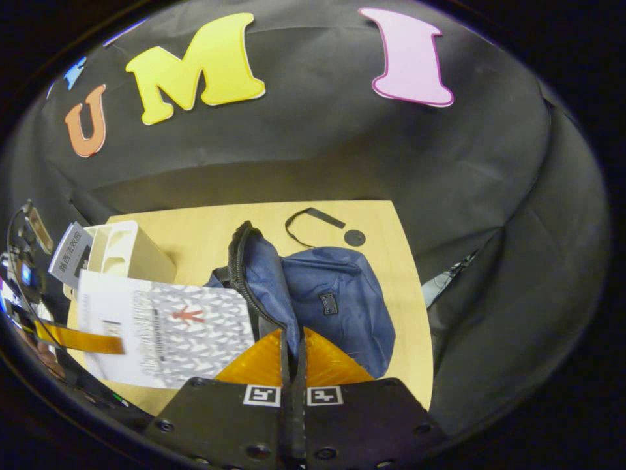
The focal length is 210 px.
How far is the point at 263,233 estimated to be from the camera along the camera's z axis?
54.1 centimetres

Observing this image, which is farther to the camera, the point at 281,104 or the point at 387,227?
the point at 387,227

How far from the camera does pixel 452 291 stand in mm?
843

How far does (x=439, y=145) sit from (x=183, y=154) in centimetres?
64.4

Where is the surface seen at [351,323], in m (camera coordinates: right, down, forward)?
(0.074, 0.182, 0.348)

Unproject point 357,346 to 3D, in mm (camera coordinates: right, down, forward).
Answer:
(82, 220, 314)

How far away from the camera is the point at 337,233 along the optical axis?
1.769ft

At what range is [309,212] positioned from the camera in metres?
0.587

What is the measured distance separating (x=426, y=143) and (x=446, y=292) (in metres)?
0.883

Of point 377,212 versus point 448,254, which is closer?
point 377,212

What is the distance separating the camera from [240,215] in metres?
0.586

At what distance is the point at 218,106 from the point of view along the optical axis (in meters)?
0.351

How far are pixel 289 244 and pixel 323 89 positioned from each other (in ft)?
1.350

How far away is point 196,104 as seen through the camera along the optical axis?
33.6 centimetres

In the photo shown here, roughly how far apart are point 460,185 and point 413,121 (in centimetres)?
26.1

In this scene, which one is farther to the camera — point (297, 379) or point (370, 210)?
point (370, 210)

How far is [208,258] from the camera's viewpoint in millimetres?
485
